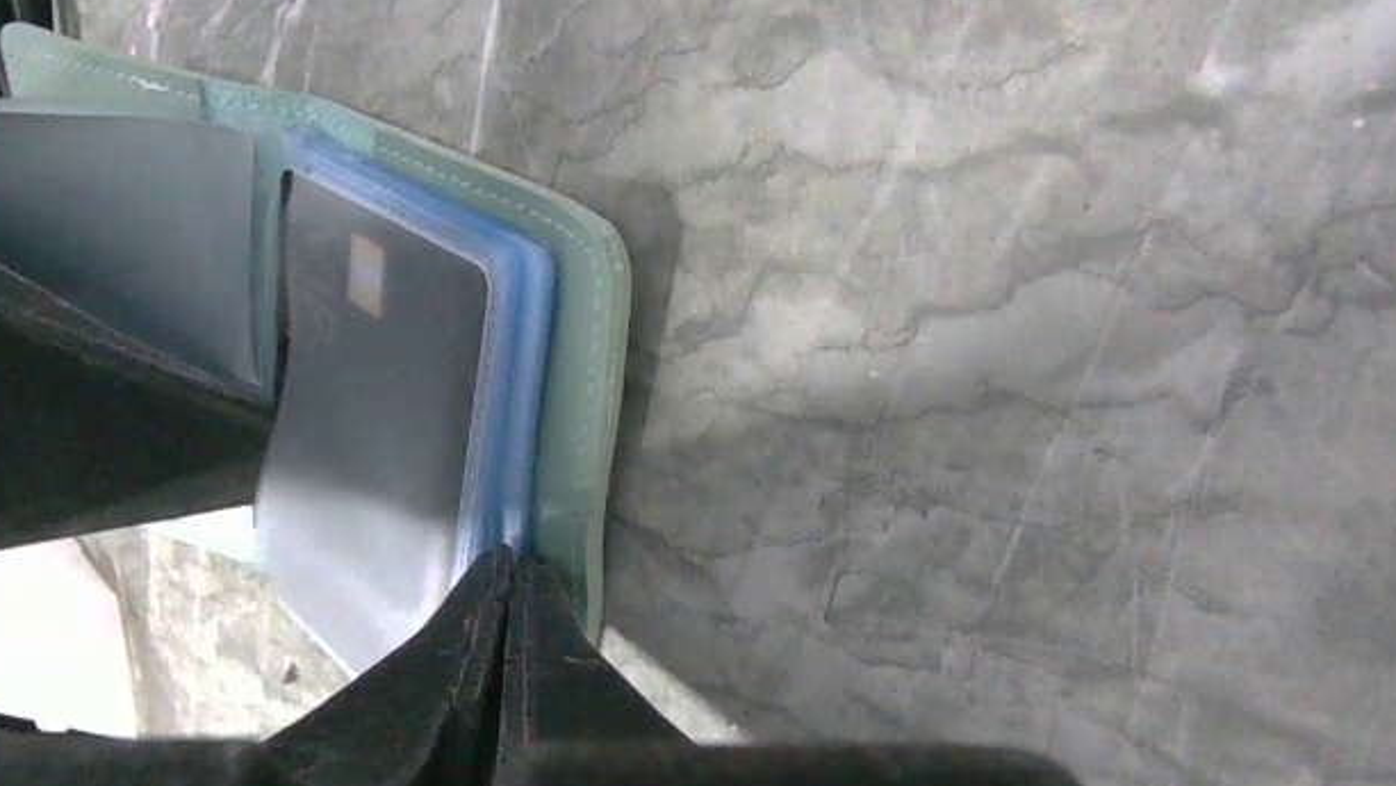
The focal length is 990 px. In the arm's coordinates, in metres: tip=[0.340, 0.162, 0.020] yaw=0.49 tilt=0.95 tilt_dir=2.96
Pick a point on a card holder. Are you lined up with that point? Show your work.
Card holder: pixel (60, 69)
Where the gripper would land if it went straight down: (555, 558)
Gap right in the picture ~ -0.134 m
Gap up in the picture ~ 0.075 m
Picture right, in the arm's axes = (cos(yaw), sin(yaw)) = (cos(0.49), sin(0.49)) = (0.882, 0.471)
Picture up, in the arm's axes = (-sin(yaw), cos(yaw)) = (-0.471, 0.882)
Move = gap right * picture right + gap up * picture up = -0.134 * (0.882, 0.471) + 0.075 * (-0.471, 0.882) = (-0.154, 0.003) m
Goal = tip + move = (0.340, 0.162) + (-0.154, 0.003) = (0.186, 0.165) m
Distance to move = sqrt((-0.154)**2 + 0.003**2) = 0.154 m
Lined up (within 0.02 m)? 0.154 >= 0.02, so no
